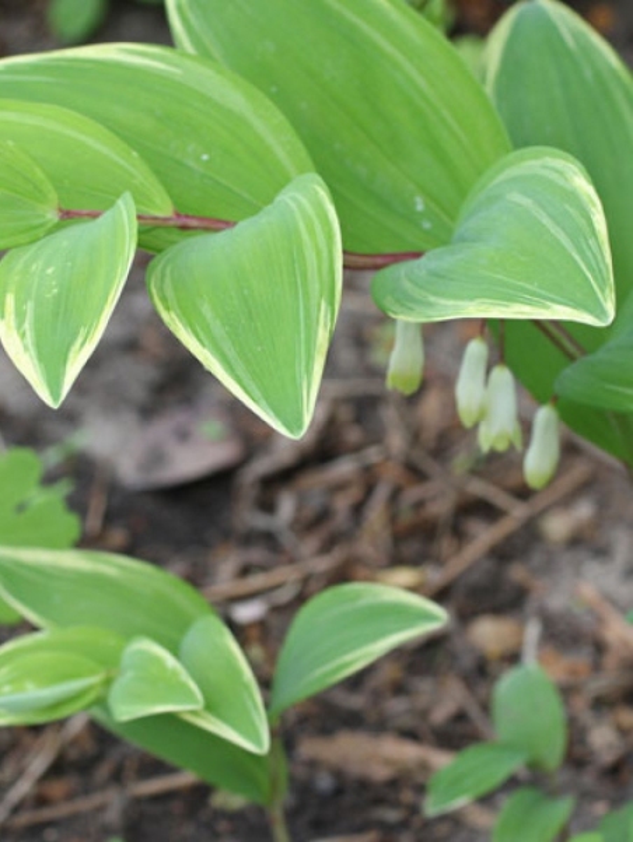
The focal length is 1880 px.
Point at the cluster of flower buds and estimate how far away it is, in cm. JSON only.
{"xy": [482, 402], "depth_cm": 46.2}
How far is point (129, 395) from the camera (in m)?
0.800
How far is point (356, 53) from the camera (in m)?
0.458
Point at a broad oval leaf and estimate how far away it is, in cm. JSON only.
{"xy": [259, 301], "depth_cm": 38.9}
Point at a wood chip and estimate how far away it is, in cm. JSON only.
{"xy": [374, 755], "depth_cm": 64.1}
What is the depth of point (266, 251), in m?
0.395
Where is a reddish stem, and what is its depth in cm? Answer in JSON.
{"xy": [223, 225], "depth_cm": 43.6}
